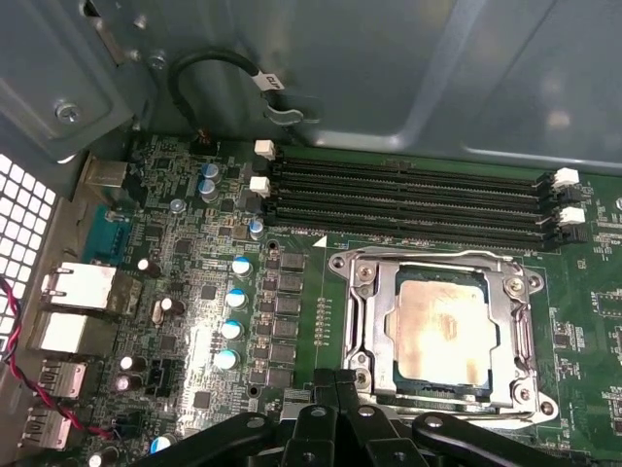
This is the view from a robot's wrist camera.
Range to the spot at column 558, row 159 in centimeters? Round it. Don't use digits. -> twenty centimetres
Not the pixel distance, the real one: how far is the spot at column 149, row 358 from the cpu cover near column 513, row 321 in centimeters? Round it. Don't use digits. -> sixteen centimetres
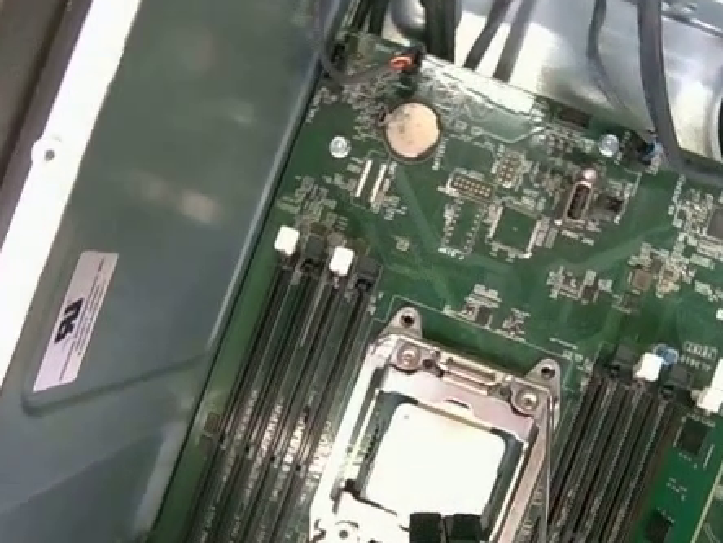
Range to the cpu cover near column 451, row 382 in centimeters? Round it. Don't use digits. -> twenty-three centimetres
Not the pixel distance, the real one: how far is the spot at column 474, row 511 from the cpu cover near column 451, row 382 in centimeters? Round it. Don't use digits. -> five centimetres
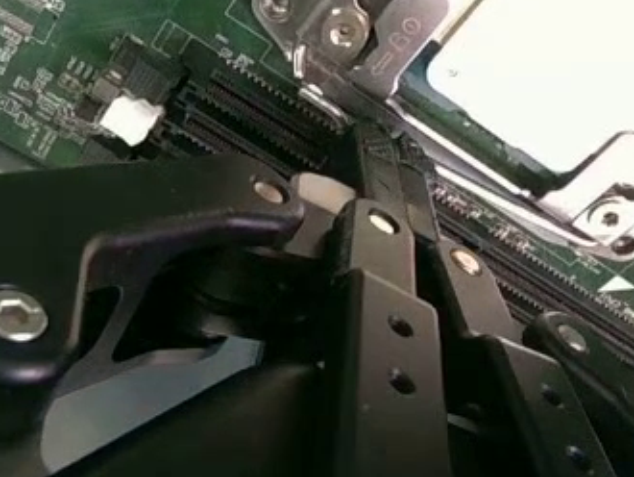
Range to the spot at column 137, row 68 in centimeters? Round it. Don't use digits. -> thirteen centimetres
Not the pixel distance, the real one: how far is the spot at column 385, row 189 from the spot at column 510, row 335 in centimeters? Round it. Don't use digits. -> three centimetres
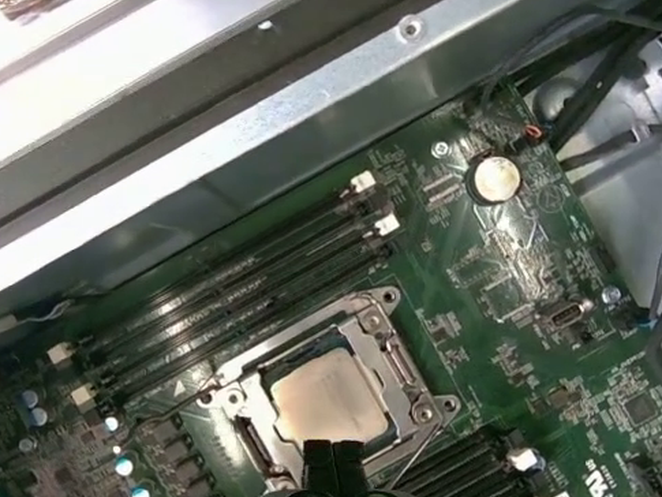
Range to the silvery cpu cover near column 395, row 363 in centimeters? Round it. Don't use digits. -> twenty-four centimetres
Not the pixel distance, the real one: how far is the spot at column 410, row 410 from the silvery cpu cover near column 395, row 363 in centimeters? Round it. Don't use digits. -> two centimetres
